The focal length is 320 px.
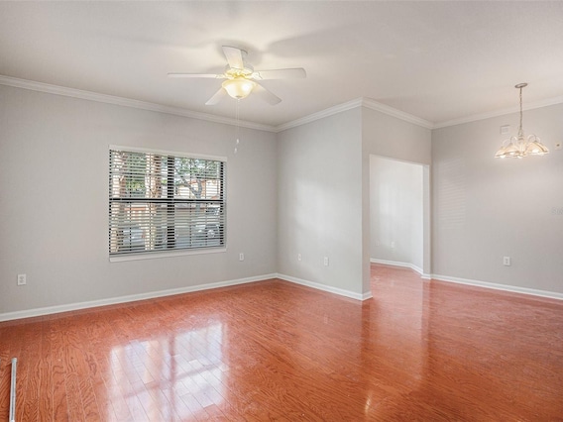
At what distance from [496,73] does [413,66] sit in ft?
3.25

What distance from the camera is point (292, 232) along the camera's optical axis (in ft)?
18.2

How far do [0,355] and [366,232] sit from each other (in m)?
4.13

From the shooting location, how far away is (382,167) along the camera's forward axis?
758cm

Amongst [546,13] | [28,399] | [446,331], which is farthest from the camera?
[446,331]

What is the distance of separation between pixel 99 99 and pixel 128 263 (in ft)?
7.14

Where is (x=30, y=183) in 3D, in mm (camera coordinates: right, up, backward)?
(-2889, 313, -3588)

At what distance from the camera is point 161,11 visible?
237 centimetres

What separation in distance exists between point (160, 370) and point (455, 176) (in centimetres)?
523

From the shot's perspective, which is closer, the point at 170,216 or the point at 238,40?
the point at 238,40

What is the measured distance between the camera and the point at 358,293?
4.49 metres

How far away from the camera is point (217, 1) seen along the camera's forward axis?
2.28 metres

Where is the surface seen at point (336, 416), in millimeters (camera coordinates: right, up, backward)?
(328, -1233, -1941)

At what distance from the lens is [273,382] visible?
7.59 feet

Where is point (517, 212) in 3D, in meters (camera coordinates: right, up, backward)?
(3.45, -0.02, -4.84)

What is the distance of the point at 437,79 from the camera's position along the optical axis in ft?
12.3

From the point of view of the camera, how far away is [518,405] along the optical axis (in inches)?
82.4

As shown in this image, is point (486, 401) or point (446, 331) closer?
point (486, 401)

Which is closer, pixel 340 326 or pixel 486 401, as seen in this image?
pixel 486 401

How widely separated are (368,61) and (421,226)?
13.2 ft

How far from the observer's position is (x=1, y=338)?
2.98 m

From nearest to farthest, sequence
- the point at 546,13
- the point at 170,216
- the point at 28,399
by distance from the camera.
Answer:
the point at 28,399 → the point at 546,13 → the point at 170,216

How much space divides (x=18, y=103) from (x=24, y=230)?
56.7 inches
